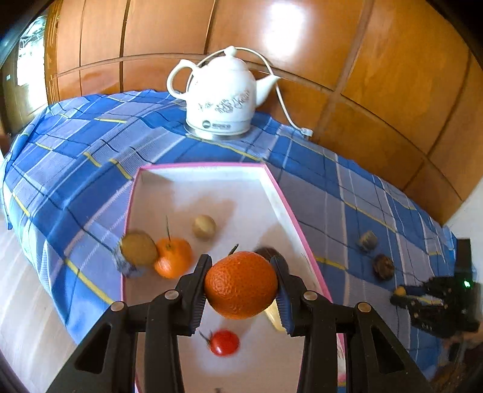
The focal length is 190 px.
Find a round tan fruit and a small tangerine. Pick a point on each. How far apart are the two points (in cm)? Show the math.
Round tan fruit: at (204, 227), depth ≈ 19.3 cm
Small tangerine: at (173, 257), depth ≈ 15.1 cm
Gap across the image ≈ 3.1 cm
Depth gap = 19.3 − 15.1 = 4.2 cm
Straight-line distance = √(gap across the image² + depth gap²) = √(3.1² + 4.2²) = 5.2 cm
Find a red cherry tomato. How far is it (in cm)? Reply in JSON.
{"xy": [224, 342], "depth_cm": 12.0}
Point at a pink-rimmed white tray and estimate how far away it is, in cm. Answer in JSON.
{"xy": [211, 187], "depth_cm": 26.0}
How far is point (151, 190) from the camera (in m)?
0.234
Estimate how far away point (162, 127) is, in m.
0.350
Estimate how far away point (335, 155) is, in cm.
45.1
